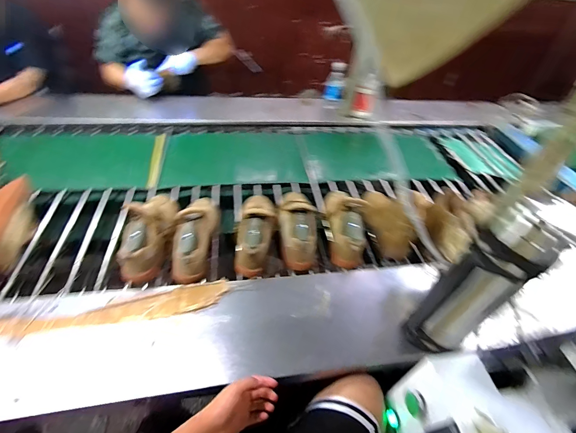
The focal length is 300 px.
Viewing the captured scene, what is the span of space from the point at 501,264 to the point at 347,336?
34.3cm

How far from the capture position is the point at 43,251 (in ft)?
2.90

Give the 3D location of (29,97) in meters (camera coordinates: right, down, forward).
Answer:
(-1.157, -0.535, 1.351)

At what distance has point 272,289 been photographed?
76.6cm

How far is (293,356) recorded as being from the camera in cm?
66.8

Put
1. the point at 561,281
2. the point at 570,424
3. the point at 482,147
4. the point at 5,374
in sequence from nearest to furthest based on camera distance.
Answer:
1. the point at 570,424
2. the point at 5,374
3. the point at 561,281
4. the point at 482,147

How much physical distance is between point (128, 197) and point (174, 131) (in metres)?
0.42

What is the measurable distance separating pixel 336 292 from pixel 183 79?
1273mm

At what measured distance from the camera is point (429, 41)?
14.05 inches

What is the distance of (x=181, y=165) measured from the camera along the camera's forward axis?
48.60 inches

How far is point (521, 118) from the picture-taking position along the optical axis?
1557 mm

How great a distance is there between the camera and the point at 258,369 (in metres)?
0.65

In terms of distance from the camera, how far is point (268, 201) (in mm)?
975

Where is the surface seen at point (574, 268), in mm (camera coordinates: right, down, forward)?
(825, 149, 866)

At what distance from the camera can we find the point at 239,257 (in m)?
0.83

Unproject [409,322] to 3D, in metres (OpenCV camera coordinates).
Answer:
(0.275, 0.240, 0.684)

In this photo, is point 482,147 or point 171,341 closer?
point 171,341

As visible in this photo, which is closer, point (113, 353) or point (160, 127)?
point (113, 353)

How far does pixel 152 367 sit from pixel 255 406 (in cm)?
22.7

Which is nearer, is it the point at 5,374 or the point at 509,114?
the point at 5,374

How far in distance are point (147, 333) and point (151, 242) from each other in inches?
8.95

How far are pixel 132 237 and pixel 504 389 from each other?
824 mm

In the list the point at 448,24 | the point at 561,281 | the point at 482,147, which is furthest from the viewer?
the point at 482,147
